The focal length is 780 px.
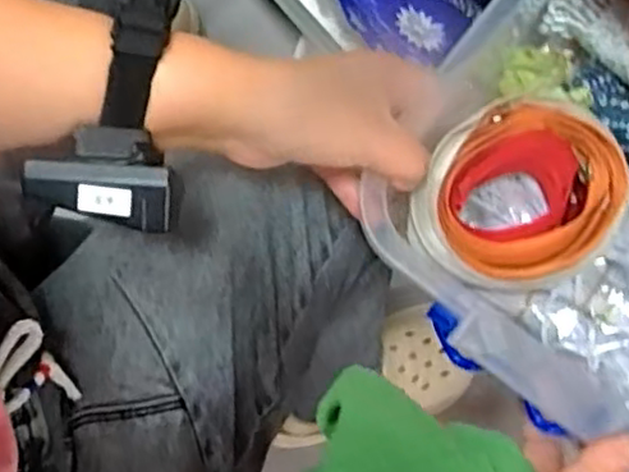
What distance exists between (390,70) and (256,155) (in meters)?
0.08

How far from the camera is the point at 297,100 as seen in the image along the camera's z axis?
37.6 cm

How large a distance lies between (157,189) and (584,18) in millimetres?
281

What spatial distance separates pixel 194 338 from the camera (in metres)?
0.43

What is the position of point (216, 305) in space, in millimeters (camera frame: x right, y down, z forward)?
(-55, 38, 434)

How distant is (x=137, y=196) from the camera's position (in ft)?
1.13

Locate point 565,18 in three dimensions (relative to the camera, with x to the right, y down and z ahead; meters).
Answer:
(0.151, -0.131, 0.474)

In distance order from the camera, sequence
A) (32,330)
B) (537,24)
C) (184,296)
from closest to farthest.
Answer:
(32,330) → (184,296) → (537,24)

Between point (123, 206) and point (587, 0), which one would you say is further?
point (587, 0)

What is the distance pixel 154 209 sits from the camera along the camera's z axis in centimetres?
34.9

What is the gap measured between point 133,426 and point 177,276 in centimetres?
8.3

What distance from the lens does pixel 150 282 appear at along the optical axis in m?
0.44

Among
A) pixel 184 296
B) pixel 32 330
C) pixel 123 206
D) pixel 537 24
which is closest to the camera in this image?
pixel 123 206

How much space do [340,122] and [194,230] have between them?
0.11 metres

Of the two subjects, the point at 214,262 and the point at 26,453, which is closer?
the point at 26,453

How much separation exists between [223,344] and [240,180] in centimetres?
9.3

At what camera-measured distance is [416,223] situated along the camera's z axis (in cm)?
41.9

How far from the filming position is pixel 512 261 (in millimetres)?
424

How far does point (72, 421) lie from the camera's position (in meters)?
0.40

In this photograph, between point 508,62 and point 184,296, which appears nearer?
point 184,296

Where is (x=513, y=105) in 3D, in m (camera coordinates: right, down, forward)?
(0.106, -0.070, 0.423)

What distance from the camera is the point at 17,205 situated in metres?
0.47

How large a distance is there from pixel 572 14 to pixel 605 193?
4.86 inches
